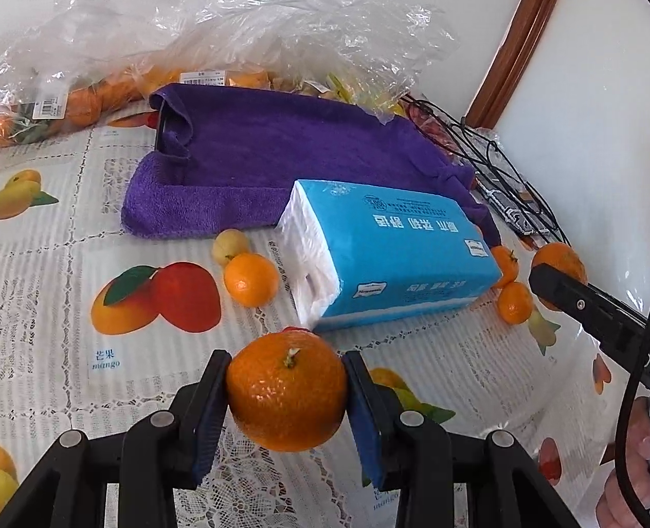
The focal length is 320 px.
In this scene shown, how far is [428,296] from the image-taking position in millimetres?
205

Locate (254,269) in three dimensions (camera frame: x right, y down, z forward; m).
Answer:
(-0.041, 0.003, 0.181)

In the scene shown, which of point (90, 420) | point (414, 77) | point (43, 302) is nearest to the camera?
point (90, 420)

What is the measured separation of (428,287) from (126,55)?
0.299 m

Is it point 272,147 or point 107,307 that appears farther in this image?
point 272,147

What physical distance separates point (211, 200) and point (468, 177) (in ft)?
1.035

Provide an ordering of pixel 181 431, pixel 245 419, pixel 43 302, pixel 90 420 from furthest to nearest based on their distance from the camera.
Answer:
pixel 43 302 > pixel 90 420 > pixel 245 419 > pixel 181 431

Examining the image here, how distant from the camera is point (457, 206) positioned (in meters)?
0.257

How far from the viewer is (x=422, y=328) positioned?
23.2 centimetres

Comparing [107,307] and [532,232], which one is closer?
[107,307]

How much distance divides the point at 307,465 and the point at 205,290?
121 millimetres

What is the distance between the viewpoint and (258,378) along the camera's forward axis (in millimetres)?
86

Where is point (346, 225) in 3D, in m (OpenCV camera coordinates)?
(0.012, -0.021, 0.178)

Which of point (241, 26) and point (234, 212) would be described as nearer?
point (234, 212)

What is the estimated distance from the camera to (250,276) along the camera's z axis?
0.179 metres

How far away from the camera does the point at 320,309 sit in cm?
17.4

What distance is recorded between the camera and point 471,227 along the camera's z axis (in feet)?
0.785

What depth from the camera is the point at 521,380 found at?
23.4 centimetres

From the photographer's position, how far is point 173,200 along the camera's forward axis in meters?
0.183

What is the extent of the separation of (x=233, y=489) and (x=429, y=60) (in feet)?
1.571

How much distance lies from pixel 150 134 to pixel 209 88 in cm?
9.0

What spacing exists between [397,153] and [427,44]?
0.173m

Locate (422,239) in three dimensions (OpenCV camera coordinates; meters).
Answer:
(0.064, -0.016, 0.199)
